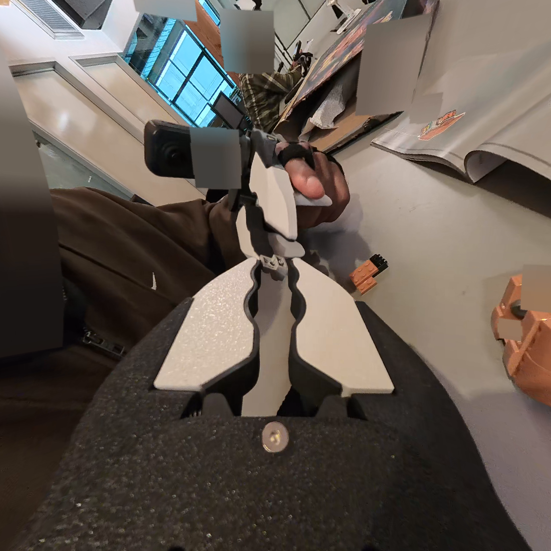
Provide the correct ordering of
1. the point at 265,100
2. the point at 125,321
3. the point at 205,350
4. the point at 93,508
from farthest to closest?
the point at 265,100, the point at 125,321, the point at 205,350, the point at 93,508

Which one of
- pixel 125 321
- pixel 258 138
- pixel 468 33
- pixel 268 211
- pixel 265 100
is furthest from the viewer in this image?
pixel 265 100

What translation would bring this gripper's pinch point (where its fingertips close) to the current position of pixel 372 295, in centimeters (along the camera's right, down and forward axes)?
(8.4, 2.6, 5.5)

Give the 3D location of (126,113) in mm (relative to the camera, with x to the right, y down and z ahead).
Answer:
(-1769, -1926, 2749)

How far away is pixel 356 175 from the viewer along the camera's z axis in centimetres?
31.9

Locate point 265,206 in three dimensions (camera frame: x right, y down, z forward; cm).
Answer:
(-0.7, -4.8, 16.1)

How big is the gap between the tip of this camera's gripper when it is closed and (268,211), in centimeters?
3.6

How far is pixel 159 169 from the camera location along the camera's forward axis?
0.209 metres

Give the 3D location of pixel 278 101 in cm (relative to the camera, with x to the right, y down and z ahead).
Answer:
(2.2, -143.2, 190.1)

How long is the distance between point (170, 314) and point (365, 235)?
216 mm

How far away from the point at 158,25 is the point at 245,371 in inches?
244.81

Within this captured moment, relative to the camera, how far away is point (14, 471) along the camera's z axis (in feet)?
0.511

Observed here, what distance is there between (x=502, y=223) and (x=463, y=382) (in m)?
0.112

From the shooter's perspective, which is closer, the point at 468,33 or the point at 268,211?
the point at 268,211

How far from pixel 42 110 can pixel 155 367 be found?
130.10 inches

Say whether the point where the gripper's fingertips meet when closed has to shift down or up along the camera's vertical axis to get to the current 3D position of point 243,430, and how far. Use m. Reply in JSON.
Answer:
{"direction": "down", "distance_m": 0.042}

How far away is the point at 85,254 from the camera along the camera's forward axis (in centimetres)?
26.3

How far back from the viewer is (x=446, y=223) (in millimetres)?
188

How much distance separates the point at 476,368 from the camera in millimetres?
128

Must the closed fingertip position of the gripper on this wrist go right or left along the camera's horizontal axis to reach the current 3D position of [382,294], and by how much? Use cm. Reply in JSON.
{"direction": "right", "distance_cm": 9.0}

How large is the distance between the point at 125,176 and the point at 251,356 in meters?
3.121

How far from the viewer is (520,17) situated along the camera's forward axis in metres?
0.256

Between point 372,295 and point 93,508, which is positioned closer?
point 93,508

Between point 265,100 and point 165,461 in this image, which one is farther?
point 265,100

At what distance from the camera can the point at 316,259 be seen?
0.282 meters

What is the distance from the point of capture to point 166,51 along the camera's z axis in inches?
169.35

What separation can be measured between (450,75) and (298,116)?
1.005 ft
